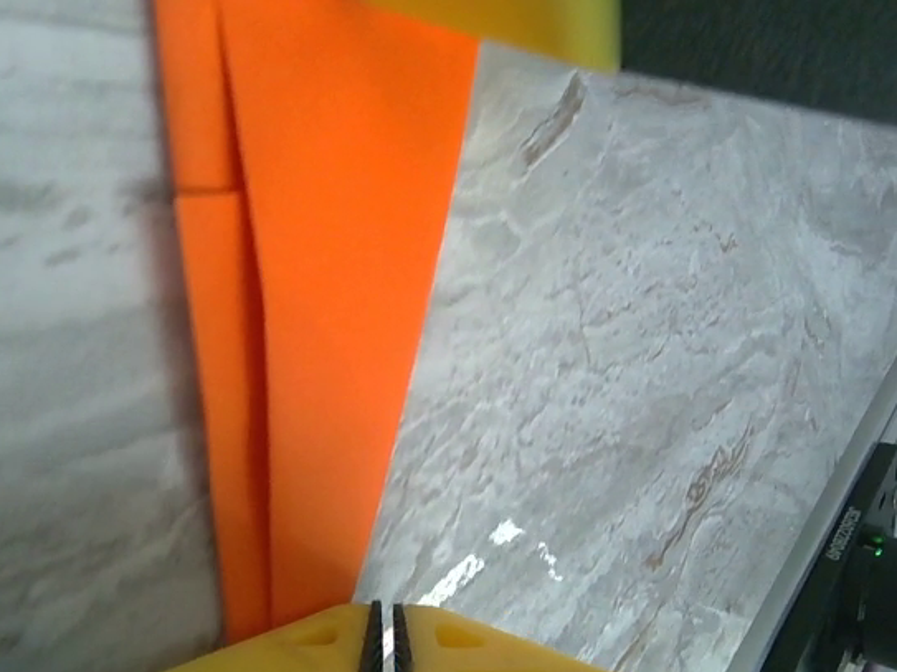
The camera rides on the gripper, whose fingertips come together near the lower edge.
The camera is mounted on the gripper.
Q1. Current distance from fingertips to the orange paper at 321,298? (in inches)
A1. roughly 1.9 in

